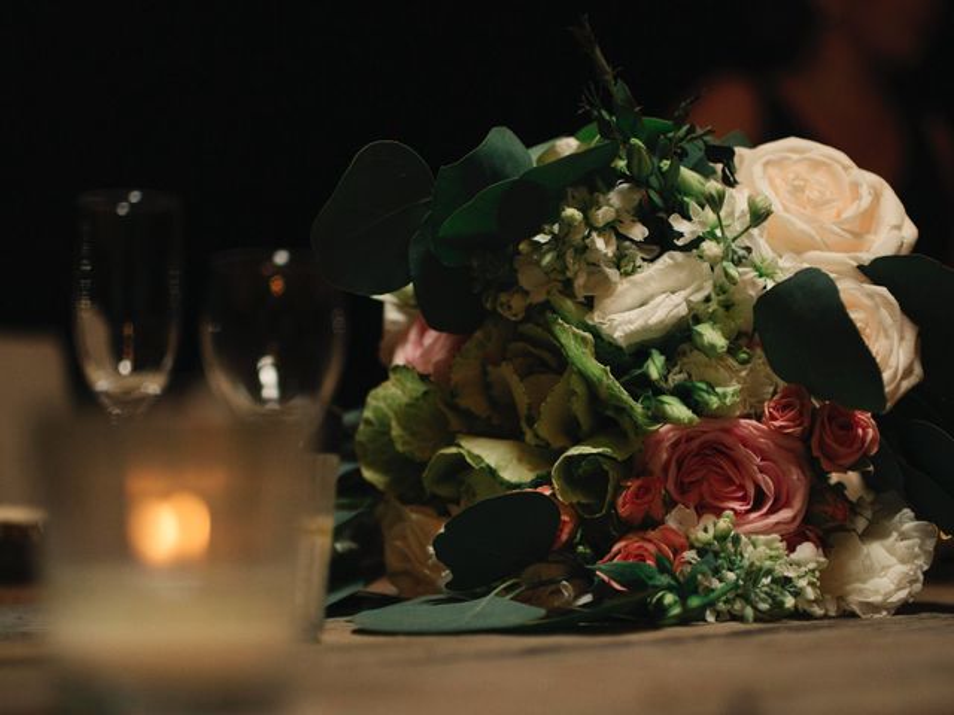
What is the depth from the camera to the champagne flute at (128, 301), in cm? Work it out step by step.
Edge pixels: (131, 188), (125, 413)
Physical size parallel to the image plane ≈ 12.0 cm
Size in the image = √((131 − 125)² + (413 − 188)²) = 225 px
Focal length ≈ 2780 px
Distance from the camera = focal length × physical size / size in the image = 2780 × 12.0 / 225 = 148.3 cm
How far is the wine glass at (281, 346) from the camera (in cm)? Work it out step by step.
Edge pixels: (272, 249), (272, 415)
Physical size parallel to the image plane ≈ 8.8 cm
Size in the image = 415 − 249 = 166 px
Distance from the camera = focal length × physical size / size in the image = 2780 × 8.8 / 166 = 147.4 cm
